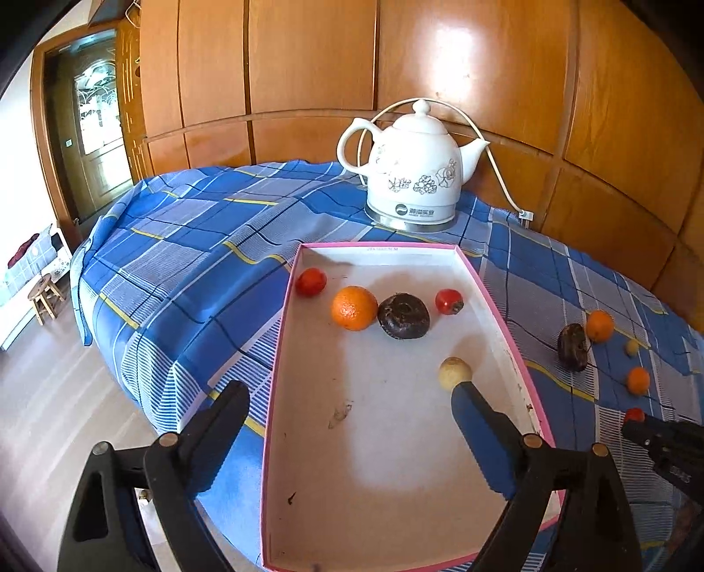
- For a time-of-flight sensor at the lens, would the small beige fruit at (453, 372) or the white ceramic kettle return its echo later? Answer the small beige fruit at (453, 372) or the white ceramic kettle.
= the white ceramic kettle
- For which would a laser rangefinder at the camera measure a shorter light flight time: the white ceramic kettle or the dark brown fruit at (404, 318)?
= the dark brown fruit
